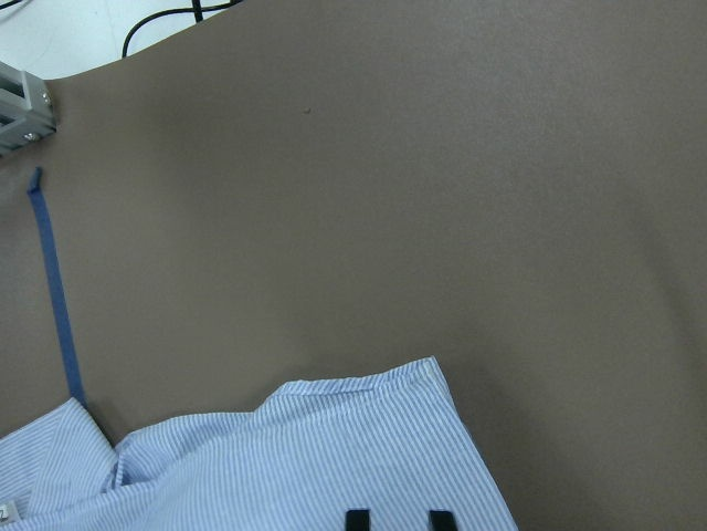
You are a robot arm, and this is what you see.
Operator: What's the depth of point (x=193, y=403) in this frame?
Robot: About 11.3 in.
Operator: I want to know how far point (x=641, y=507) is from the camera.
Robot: About 8.9 in.
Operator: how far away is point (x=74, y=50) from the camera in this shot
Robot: About 18.0 in.
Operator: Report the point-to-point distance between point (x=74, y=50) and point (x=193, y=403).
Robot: About 14.1 in.
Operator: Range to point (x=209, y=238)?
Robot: About 11.6 in.
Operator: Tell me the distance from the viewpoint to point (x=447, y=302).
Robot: About 10.0 in.
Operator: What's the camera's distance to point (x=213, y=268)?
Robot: About 11.5 in.
